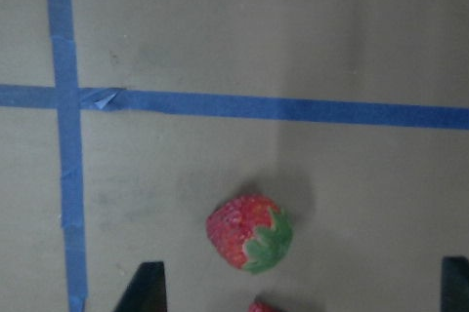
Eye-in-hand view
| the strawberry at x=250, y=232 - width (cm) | 3.1 |
